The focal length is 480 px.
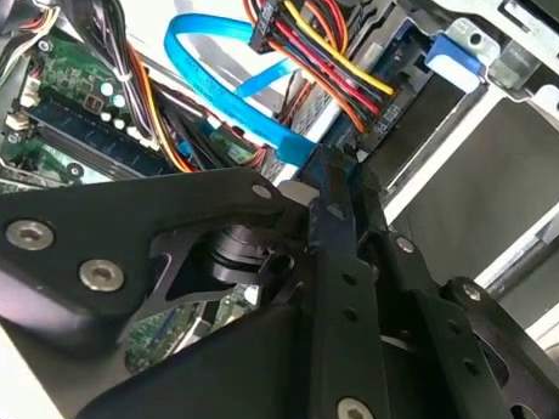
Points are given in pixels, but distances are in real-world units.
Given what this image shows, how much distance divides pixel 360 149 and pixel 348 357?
104 millimetres

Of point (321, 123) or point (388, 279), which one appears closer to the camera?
point (388, 279)

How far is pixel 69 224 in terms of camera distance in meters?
0.077

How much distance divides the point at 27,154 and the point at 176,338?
0.527ft

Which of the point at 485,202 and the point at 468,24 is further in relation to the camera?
the point at 485,202

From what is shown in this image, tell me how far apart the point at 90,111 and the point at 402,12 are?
0.225 m

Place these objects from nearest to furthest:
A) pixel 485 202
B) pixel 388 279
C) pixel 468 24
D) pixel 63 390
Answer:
1. pixel 63 390
2. pixel 388 279
3. pixel 468 24
4. pixel 485 202

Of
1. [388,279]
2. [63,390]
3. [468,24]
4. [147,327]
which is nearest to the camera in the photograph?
[63,390]

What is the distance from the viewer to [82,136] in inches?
11.64

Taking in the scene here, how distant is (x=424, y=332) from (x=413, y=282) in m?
0.023

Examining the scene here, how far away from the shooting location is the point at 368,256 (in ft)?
0.411

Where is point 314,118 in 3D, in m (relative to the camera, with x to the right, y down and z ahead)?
(0.013, -0.035, 0.185)

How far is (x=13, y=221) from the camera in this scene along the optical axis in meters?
0.073

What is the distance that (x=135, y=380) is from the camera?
0.210 ft

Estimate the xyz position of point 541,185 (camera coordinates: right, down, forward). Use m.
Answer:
(0.104, -0.010, 0.185)

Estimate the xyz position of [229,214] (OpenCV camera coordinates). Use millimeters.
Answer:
(-10, 1, 100)

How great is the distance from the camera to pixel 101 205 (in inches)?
3.32

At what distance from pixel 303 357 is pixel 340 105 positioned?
10.0cm

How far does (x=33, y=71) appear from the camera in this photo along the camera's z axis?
0.996 ft

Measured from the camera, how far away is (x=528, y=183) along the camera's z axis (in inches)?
7.80

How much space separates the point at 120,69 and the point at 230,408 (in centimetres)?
21.0

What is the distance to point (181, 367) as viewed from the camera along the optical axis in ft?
0.223

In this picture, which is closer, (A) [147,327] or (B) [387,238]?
(B) [387,238]
